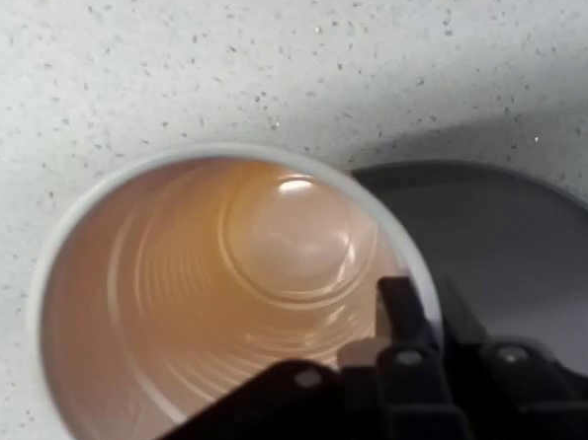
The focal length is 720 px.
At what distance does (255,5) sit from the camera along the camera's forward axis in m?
0.308

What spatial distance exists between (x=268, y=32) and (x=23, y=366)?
0.667 ft

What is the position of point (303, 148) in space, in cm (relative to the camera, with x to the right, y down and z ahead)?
(0.4, -3.2, 32.9)

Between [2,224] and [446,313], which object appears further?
[2,224]

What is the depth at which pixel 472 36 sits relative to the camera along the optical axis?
1.039 feet

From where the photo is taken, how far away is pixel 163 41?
311mm

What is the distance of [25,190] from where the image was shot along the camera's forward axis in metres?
0.329

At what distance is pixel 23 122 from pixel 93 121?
3.1 centimetres

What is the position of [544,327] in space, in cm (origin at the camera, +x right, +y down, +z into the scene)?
(12.5, 5.4, 36.1)

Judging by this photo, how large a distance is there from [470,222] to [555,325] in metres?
0.074

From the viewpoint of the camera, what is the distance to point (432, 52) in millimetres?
318

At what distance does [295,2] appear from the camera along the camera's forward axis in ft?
1.010

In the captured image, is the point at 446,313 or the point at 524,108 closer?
the point at 446,313

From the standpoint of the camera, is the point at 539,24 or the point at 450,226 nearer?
the point at 539,24

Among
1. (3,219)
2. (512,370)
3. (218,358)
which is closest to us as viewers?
(512,370)

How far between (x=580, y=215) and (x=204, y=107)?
18.0 centimetres

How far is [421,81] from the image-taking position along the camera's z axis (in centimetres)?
32.2

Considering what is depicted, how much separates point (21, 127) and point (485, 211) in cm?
21.3

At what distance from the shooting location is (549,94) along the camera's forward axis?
1.072 feet

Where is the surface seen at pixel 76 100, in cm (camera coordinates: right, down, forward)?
(-9.5, -5.2, 31.6)

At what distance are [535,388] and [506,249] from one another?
0.239 meters

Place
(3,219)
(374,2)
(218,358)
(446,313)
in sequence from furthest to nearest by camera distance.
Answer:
(3,219) → (374,2) → (218,358) → (446,313)

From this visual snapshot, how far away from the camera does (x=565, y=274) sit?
350mm
